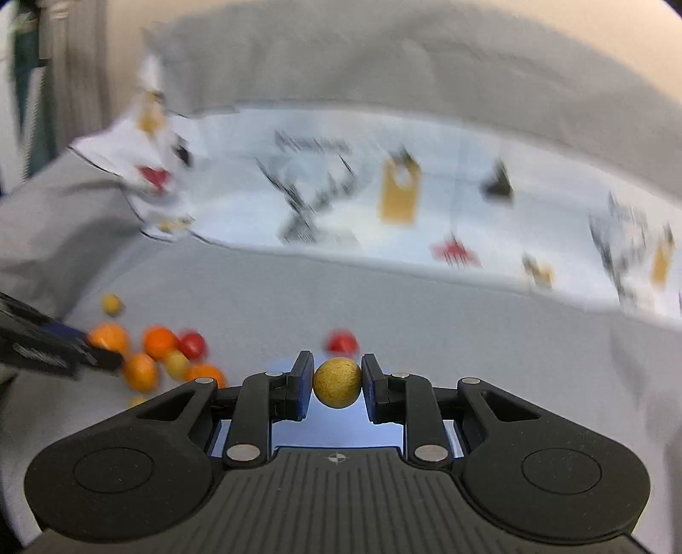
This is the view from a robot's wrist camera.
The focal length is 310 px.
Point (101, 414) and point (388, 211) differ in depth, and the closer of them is point (101, 414).
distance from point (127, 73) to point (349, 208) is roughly 85.3 cm
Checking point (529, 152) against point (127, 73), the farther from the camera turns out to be point (127, 73).
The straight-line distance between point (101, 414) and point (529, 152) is 70.2 cm.
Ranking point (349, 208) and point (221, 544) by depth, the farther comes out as point (349, 208).
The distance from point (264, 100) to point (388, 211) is 29.7 cm.
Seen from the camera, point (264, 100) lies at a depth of 48.2 cm.
